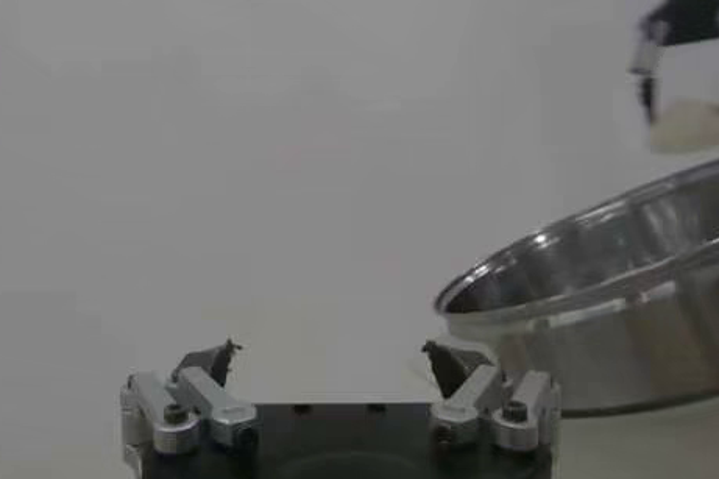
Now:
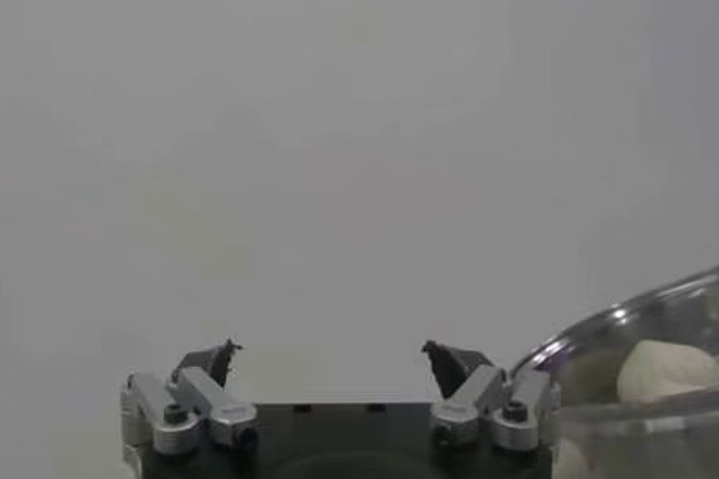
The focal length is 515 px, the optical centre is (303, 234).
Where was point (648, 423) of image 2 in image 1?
[549, 319]
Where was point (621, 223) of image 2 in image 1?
[550, 158]
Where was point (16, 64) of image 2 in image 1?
out of view
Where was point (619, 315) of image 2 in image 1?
[541, 239]
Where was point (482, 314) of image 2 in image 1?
[421, 246]
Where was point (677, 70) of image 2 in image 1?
[606, 10]
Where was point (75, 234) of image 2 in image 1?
[12, 175]
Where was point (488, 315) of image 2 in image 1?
[427, 247]
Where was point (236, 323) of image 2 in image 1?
[183, 261]
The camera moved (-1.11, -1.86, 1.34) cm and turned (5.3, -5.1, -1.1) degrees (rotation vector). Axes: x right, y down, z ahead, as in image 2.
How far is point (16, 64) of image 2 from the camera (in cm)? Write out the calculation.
Same point in image 1: out of view, so can't triangulate
Depth ≈ 65.3 cm
